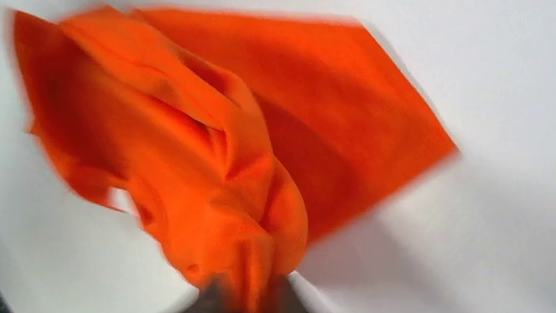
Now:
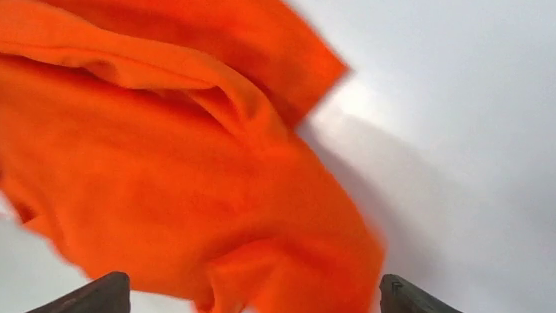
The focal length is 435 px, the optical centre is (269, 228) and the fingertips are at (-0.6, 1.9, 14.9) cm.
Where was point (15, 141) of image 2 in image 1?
[144, 157]
